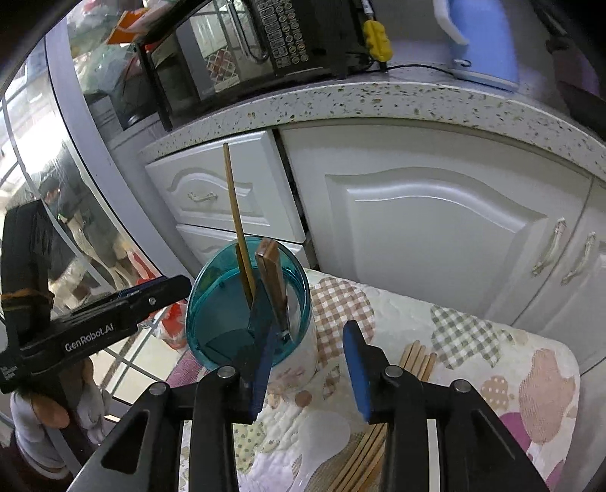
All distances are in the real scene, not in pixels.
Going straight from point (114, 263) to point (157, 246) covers 769 millimetres.
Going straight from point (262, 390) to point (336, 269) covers 404 millimetres.
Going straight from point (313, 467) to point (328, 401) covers 81 millimetres.
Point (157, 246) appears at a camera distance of 622 millimetres.
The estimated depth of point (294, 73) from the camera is 280 millimetres.
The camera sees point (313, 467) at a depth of 177 millimetres.
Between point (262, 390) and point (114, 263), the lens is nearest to point (262, 390).
